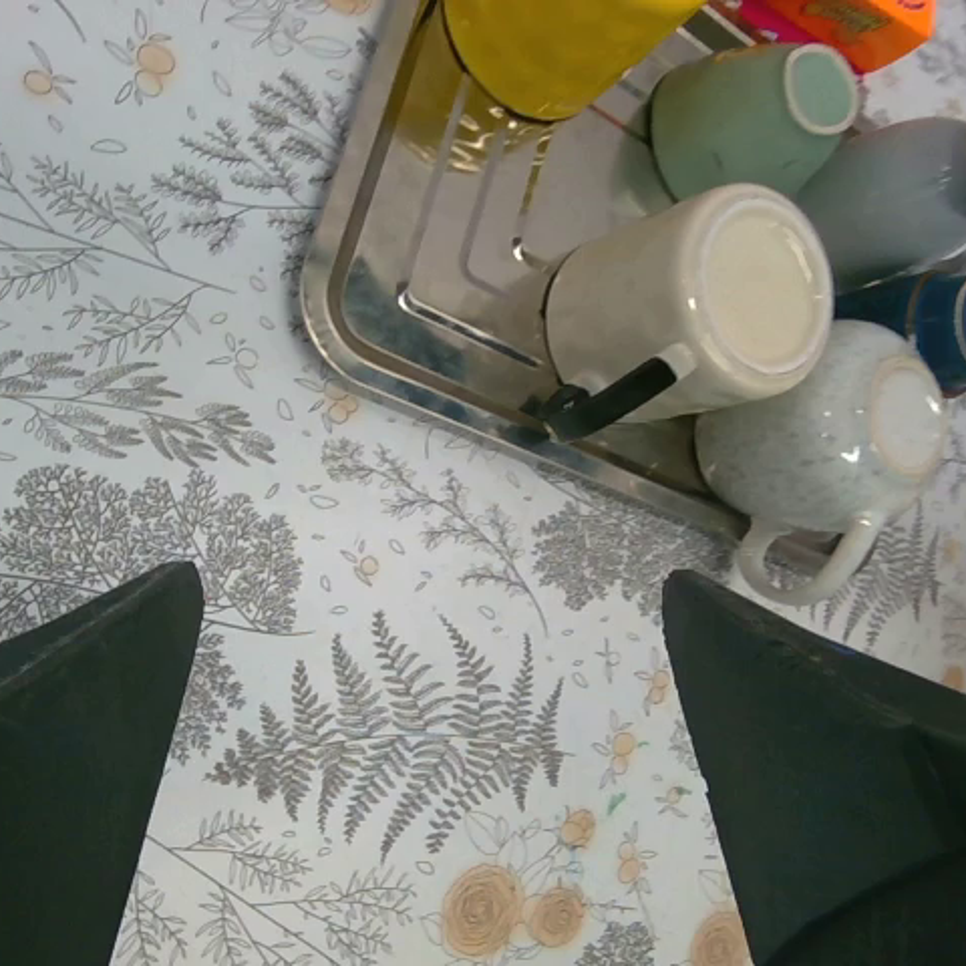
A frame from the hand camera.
For the fingers to line up with the blue mug at (960, 320), the hand should shift 9.6 inches to the right.
The cream mug at (836, 453) lies to the gripper's right.
The off-center distance of the light green mug at (759, 115) from the gripper centerline is 5.7 inches to the right.
In this image, the depth of the blue mug at (960, 320) is roughly 14.2 inches.
From the viewpoint of this photo, the cream mug at (836, 453) is 12.8 inches away.
